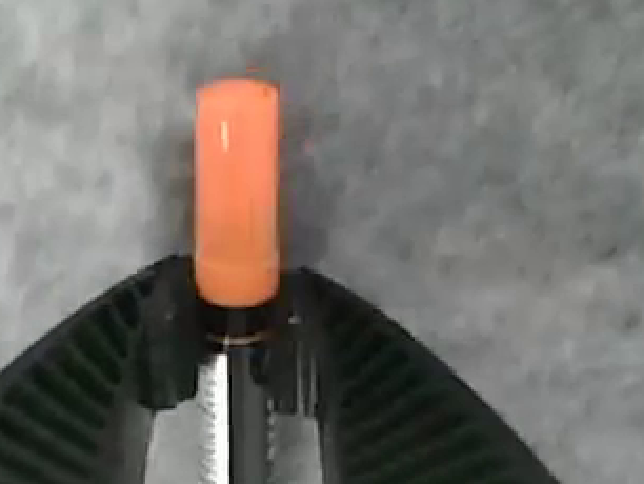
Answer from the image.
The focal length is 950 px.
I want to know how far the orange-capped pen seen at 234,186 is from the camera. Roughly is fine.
112 mm
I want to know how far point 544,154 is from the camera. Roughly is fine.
123 mm
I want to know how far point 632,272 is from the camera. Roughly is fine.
130 mm
